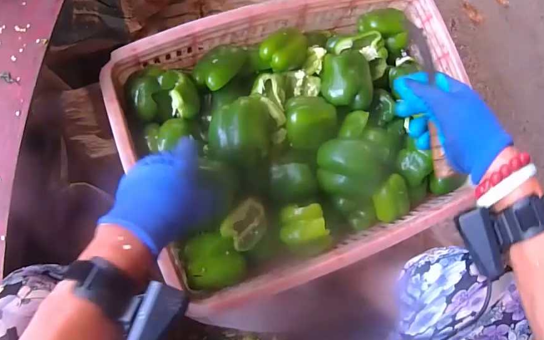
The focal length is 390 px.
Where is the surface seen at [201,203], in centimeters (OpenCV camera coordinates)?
(-9.1, 4.3, 49.5)

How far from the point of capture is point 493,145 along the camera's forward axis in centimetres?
32.2

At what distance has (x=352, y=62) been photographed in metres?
0.538

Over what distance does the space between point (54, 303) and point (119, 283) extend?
0.055 metres

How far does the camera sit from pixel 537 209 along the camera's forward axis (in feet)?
0.928

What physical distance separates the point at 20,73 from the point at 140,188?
0.667 ft

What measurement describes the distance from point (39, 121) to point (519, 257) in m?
0.719

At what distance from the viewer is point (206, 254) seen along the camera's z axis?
475 mm

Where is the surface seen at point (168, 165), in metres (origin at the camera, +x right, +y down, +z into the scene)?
(-0.099, -0.005, 0.360)

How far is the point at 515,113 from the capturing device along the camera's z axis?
2.951 ft

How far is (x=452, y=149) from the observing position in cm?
35.4

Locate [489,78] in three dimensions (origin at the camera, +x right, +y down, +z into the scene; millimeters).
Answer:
(579, -249, 892)

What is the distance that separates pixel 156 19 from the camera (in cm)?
72.0

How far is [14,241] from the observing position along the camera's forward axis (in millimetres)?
653

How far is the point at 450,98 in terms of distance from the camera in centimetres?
35.4
